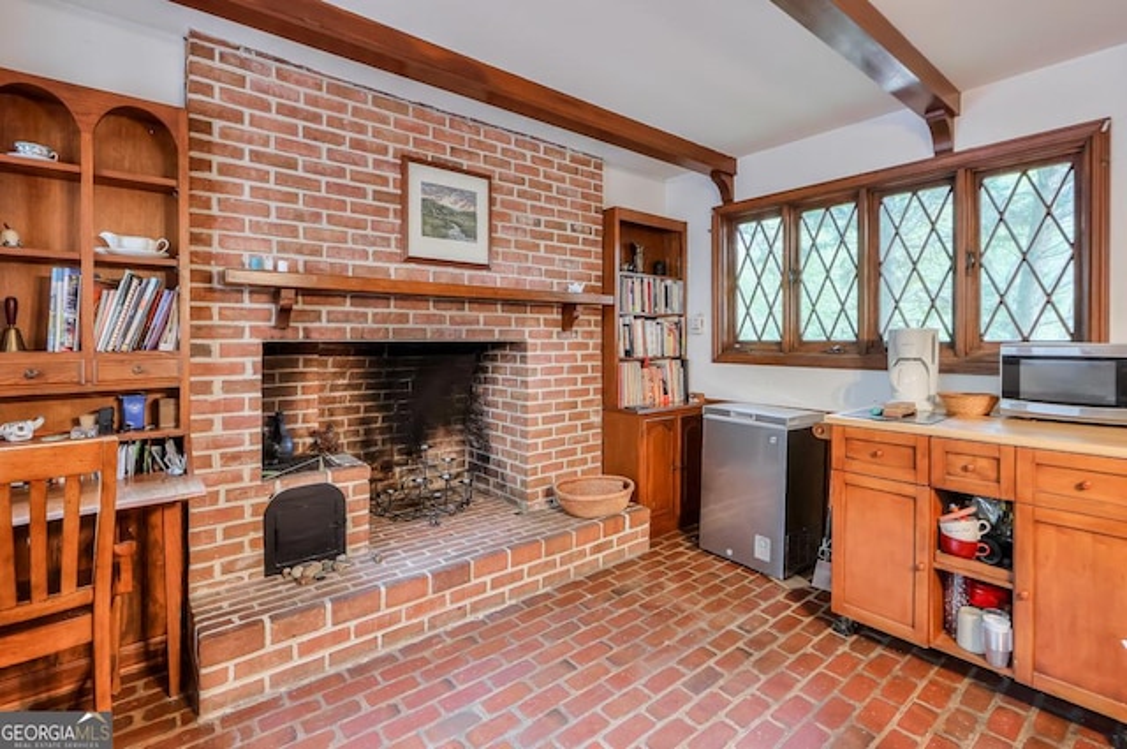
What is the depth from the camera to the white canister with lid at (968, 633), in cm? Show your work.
Edges: (970, 605), (970, 653)
Physical span across the line of sight ≈ 16.7 cm
Span in the image = 653 - 605 = 48 px
Focal length ≈ 540 px
Depth = focal length * physical span / span in the image = 540 * 16.7 / 48 = 187.9 cm
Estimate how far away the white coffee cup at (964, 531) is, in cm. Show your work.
Edges: (940, 532), (991, 528)
Physical span across the line of sight ≈ 18.3 cm
Span in the image = sqrt((991 - 940)^2 + (532 - 528)^2) = 51 px
Depth = focal length * physical span / span in the image = 540 * 18.3 / 51 = 193.8 cm
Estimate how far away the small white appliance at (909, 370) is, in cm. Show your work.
Edges: (918, 328), (918, 413)
Physical span across the line of sight ≈ 36.5 cm
Span in the image = 413 - 328 = 85 px
Depth = focal length * physical span / span in the image = 540 * 36.5 / 85 = 231.9 cm
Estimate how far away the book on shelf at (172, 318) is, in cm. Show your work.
Edges: (178, 287), (162, 351)
Physical span across the line of sight ≈ 23.6 cm
Span in the image = sqrt((178 - 162)^2 + (351 - 287)^2) = 66 px
Depth = focal length * physical span / span in the image = 540 * 23.6 / 66 = 193.1 cm
